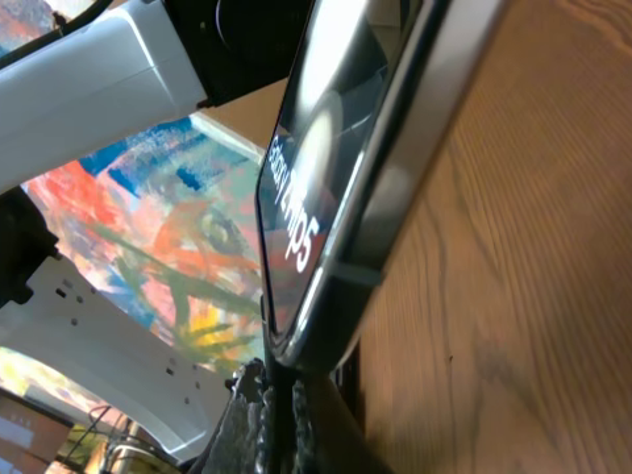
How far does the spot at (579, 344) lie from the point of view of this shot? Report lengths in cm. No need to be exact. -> About 31 centimetres.
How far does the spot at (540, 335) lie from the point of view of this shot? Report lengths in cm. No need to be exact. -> About 34 centimetres.
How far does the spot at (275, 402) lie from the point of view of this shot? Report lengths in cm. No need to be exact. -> About 8 centimetres.
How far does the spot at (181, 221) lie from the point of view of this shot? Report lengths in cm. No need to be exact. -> About 99 centimetres.
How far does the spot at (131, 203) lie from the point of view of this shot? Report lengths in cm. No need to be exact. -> About 96 centimetres.
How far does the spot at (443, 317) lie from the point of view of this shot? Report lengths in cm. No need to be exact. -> About 44 centimetres.
